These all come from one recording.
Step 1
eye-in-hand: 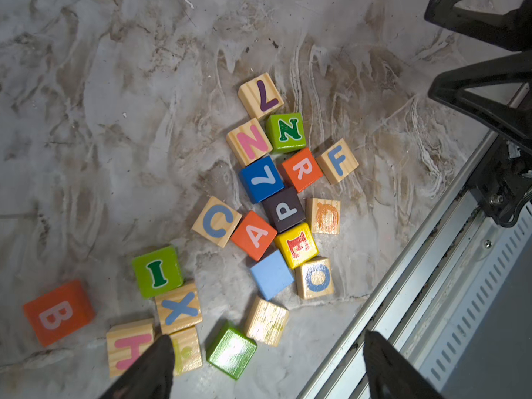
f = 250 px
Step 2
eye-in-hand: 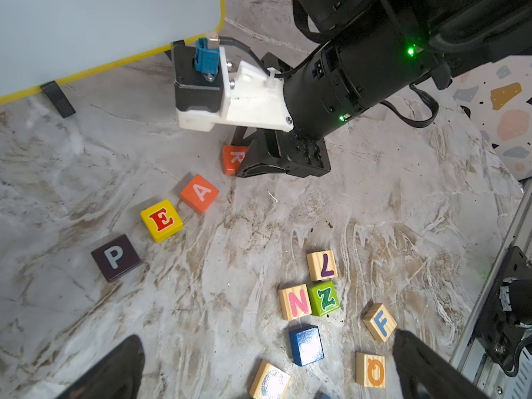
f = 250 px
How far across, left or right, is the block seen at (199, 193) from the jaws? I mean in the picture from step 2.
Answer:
I'd say 7.6 cm left.
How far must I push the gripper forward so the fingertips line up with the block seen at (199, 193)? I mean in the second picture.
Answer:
Approximately 17.8 cm.
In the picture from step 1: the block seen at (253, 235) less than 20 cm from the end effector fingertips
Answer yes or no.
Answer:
yes
